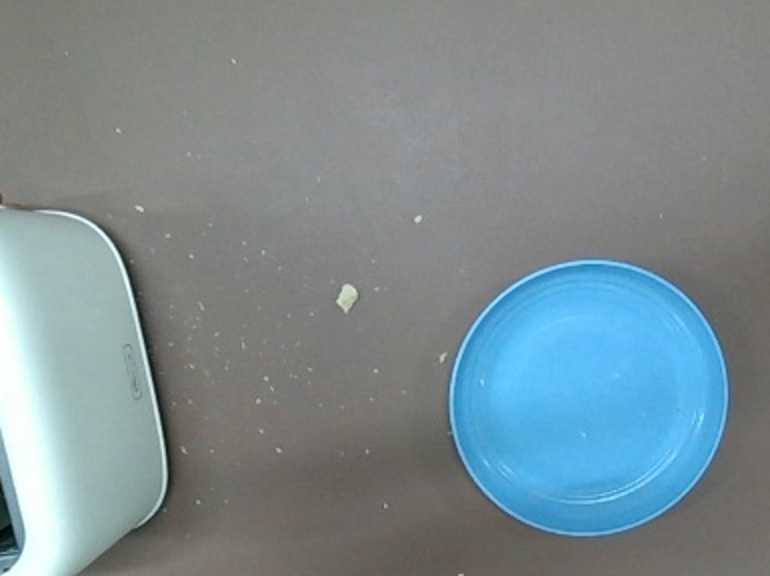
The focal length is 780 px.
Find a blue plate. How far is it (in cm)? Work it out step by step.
Location: (591, 393)
Endpoints: (451, 398), (727, 398)
Apparent size = 727 - 451 = 276 px
Real size ≈ 19.9 cm
Depth = focal length × real size / apparent size = 780 × 19.9 / 276 = 56.2 cm
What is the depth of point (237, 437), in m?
0.573
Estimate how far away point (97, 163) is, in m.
0.540
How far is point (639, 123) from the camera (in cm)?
54.5
